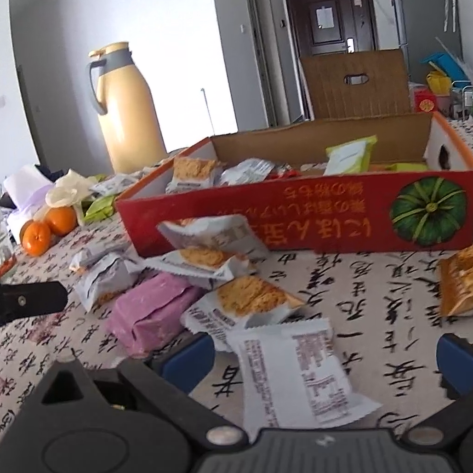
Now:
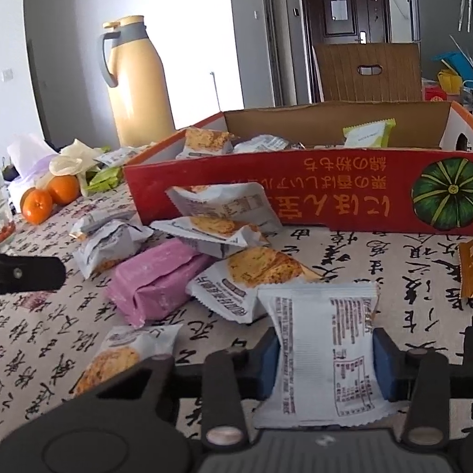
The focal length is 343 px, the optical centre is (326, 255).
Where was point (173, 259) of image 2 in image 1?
[167, 291]
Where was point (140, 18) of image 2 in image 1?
[125, 44]
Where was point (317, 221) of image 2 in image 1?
[302, 245]
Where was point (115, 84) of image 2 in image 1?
[105, 112]
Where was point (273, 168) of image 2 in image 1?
[256, 198]
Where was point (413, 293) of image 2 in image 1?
[394, 313]
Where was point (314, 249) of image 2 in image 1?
[300, 274]
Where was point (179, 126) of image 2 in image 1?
[169, 148]
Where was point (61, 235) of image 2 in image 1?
[62, 267]
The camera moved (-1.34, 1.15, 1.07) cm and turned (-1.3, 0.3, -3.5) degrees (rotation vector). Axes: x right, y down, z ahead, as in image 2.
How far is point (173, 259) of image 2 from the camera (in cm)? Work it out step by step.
Match in image 1: (167, 291)
Lens distortion: too large to triangulate
Estimated depth ≈ 21.9 cm
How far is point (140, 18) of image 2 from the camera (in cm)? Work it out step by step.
Match in image 1: (125, 44)
Lens distortion: too large to triangulate
Estimated depth ≈ 53.4 cm
